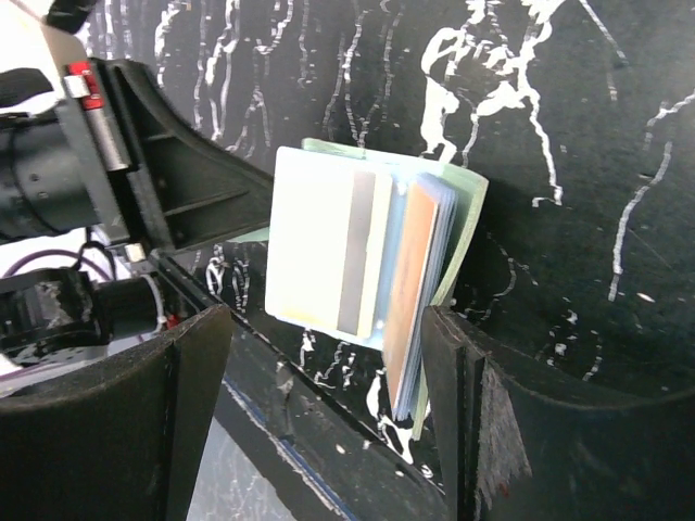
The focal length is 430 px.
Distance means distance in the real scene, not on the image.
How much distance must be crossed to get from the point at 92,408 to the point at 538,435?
0.222ft

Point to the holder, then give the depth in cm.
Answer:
(462, 233), 14.5 cm

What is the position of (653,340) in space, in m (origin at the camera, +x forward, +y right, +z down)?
(0.142, 0.103, 0.025)

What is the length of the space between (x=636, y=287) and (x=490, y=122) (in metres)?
0.082

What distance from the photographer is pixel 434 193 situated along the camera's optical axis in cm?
13.5

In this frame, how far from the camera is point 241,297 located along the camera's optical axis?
0.345 metres

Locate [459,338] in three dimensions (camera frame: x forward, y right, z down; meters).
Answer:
(0.108, 0.028, 0.019)

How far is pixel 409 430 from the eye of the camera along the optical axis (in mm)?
230

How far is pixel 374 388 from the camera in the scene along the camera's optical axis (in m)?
0.246

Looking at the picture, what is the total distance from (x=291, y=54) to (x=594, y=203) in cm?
19.4

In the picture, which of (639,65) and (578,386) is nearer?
(578,386)

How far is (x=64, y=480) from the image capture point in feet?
0.195

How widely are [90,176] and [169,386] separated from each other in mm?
150

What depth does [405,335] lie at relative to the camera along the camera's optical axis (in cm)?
15.5

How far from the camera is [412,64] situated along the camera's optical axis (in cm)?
19.6

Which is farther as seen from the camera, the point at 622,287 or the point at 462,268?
the point at 462,268

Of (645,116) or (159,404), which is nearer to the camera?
(159,404)

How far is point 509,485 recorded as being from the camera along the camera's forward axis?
75 millimetres
